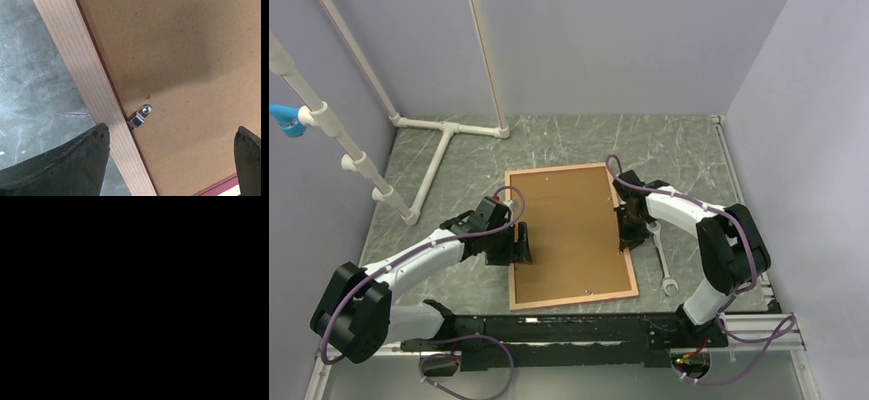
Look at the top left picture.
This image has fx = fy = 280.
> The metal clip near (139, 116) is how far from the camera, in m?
0.18 m
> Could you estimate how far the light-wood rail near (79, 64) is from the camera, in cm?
15 cm
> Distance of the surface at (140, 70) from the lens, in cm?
16 cm
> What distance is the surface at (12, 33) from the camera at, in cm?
14 cm
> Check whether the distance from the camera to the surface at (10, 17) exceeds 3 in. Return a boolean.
true
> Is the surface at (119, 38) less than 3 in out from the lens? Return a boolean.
false
